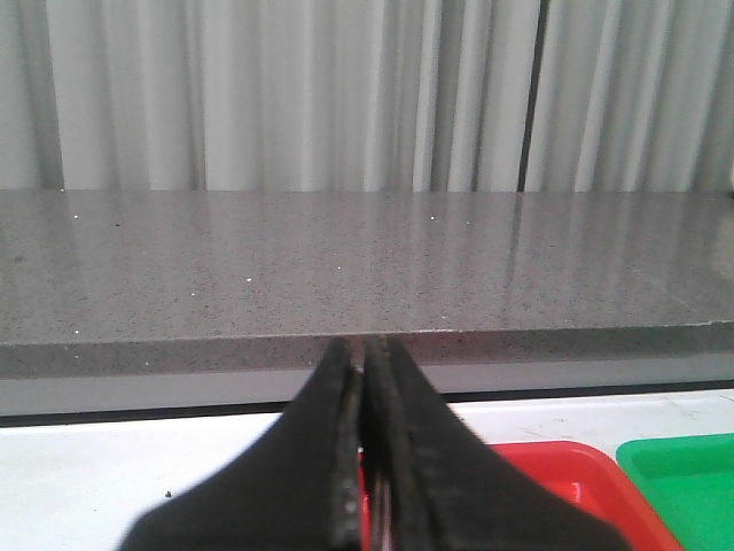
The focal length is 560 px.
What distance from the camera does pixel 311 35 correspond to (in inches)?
42.18

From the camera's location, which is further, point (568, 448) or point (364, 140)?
point (364, 140)

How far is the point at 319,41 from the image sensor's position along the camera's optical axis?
3.578 feet

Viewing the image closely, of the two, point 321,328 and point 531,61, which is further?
point 531,61

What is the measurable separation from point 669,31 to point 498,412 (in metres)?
0.998

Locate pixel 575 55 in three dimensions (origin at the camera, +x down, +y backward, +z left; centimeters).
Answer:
(-40.9, -119.4, -43.6)

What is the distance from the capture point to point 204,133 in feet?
3.781

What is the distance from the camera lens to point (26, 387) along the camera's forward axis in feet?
1.929

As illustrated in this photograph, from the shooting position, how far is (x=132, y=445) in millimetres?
569

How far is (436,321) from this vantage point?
63.9 cm

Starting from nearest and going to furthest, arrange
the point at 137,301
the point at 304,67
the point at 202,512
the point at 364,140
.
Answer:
1. the point at 202,512
2. the point at 137,301
3. the point at 304,67
4. the point at 364,140

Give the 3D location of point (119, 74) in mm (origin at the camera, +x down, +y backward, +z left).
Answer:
(-340, -1097, 480)

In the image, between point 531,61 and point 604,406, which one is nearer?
point 604,406

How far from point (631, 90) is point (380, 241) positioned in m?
0.731

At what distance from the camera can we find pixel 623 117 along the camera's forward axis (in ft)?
4.150

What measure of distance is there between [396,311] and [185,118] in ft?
2.334

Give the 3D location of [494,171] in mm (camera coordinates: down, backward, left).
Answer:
(-174, -1247, -281)

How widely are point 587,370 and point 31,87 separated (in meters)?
1.107

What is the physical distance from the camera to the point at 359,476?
0.077 m

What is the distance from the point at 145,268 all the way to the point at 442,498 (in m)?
0.768

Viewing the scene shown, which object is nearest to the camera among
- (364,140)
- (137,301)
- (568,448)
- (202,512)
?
(202,512)

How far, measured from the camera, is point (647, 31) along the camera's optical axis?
47.29 inches

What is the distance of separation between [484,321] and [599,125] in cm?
78.7
